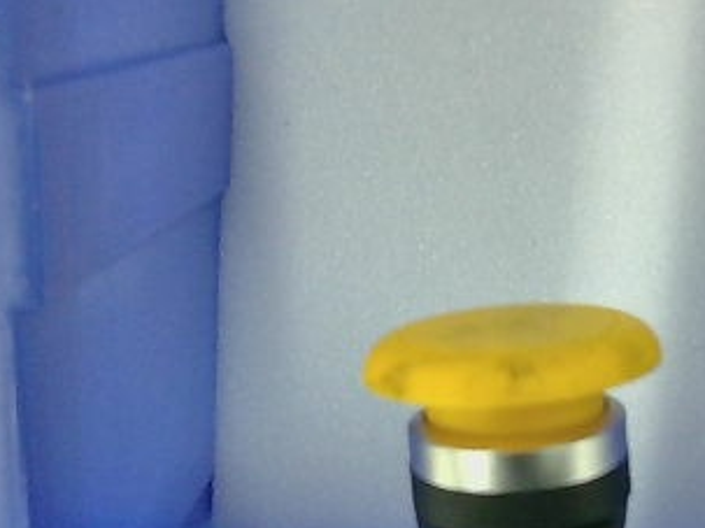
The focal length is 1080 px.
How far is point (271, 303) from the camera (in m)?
0.26
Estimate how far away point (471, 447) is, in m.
0.14
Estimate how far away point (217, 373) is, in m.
0.27
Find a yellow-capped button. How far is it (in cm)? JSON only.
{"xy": [503, 377], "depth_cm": 14.1}
